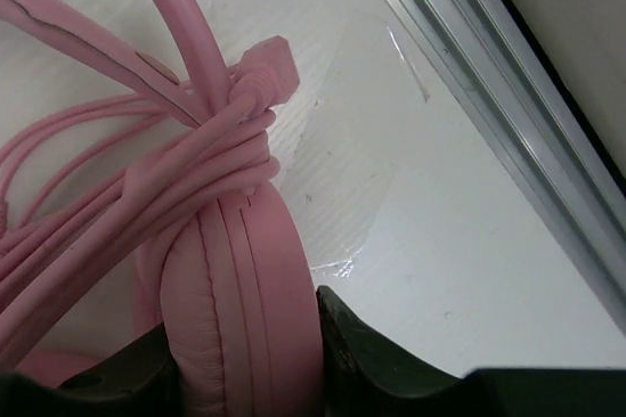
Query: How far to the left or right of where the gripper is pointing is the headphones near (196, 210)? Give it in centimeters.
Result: 1.4 cm to the left
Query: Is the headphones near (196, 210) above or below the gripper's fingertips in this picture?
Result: above
